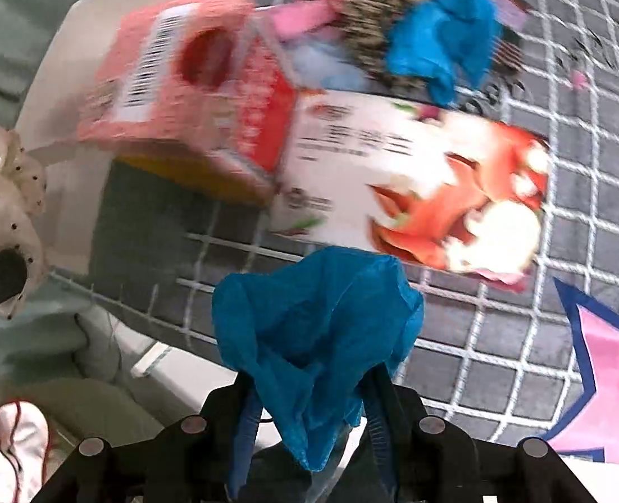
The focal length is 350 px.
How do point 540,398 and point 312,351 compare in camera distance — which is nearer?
point 312,351

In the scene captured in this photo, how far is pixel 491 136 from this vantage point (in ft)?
0.884

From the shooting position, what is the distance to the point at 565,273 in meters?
0.241

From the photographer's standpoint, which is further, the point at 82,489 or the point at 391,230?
the point at 391,230

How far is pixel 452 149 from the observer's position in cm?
28.1

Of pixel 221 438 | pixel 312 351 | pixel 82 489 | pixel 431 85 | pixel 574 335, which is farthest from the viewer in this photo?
pixel 431 85

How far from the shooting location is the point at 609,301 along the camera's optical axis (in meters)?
0.218

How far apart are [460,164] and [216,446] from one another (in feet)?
0.943

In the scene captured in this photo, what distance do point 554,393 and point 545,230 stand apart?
147mm

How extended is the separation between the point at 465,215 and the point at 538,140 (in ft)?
0.345

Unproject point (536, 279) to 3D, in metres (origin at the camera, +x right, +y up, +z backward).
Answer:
(0.194, -0.022, -0.251)

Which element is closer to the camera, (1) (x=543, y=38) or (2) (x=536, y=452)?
(2) (x=536, y=452)

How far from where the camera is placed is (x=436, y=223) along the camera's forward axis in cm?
28.4

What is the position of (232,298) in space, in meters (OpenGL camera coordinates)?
(-0.024, -0.014, -0.105)

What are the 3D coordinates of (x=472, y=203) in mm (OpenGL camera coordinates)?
(141, 43, -275)

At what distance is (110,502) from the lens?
0.049 meters

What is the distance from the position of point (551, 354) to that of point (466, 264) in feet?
0.376

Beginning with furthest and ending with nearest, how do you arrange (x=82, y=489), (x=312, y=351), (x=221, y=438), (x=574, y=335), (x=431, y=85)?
(x=431, y=85) → (x=574, y=335) → (x=312, y=351) → (x=221, y=438) → (x=82, y=489)

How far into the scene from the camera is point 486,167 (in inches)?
10.68

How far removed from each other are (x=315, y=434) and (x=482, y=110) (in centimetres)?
30.3

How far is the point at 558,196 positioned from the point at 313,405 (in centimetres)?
28.2

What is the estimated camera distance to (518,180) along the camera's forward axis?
26.1cm

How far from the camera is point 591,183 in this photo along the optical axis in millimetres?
233
